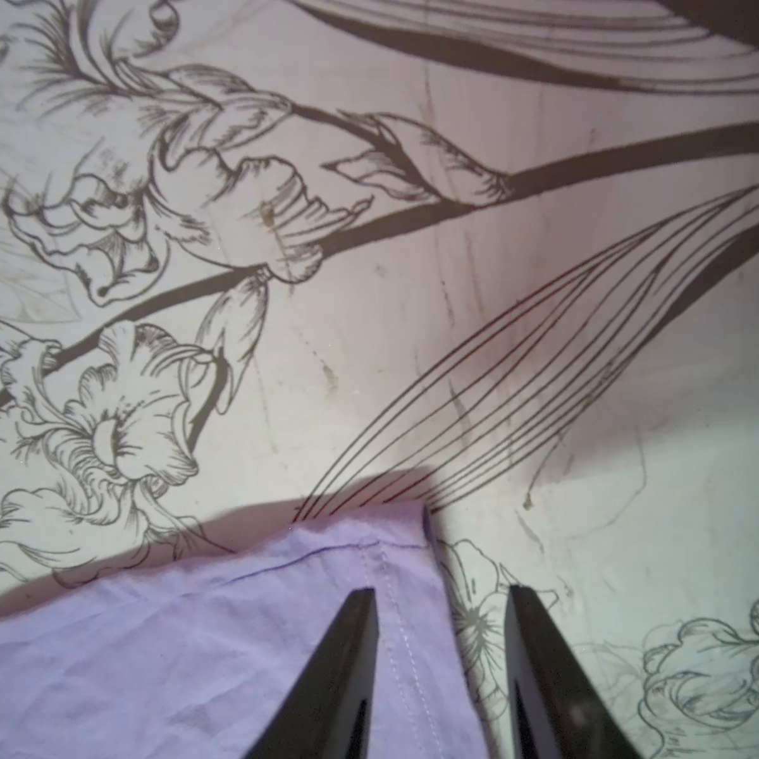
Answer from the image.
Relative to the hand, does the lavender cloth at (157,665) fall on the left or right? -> left
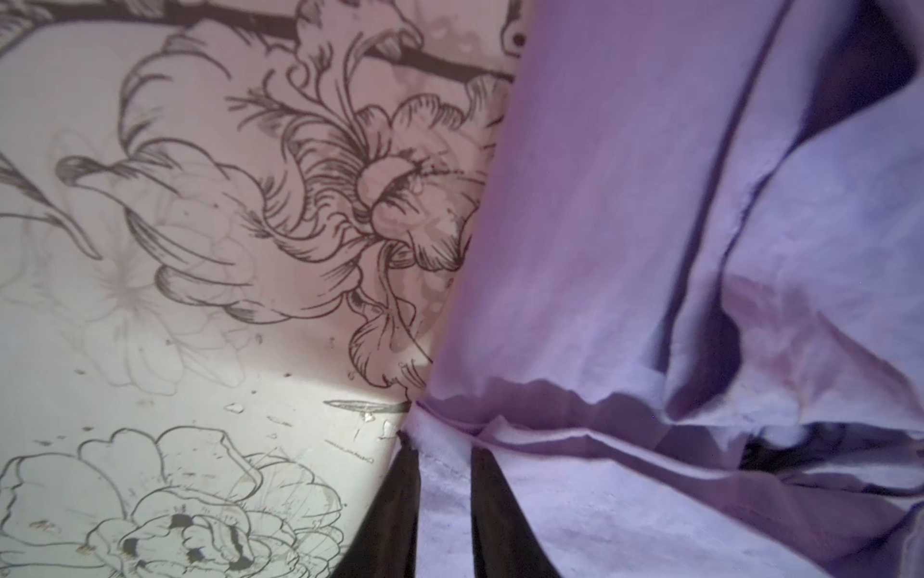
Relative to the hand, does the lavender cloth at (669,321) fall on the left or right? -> right
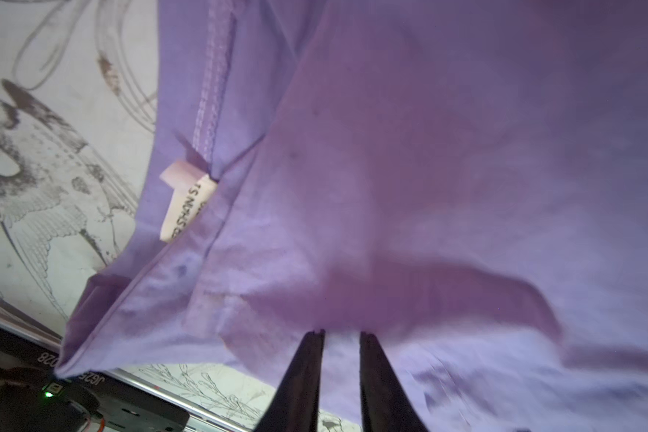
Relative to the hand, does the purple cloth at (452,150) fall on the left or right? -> right
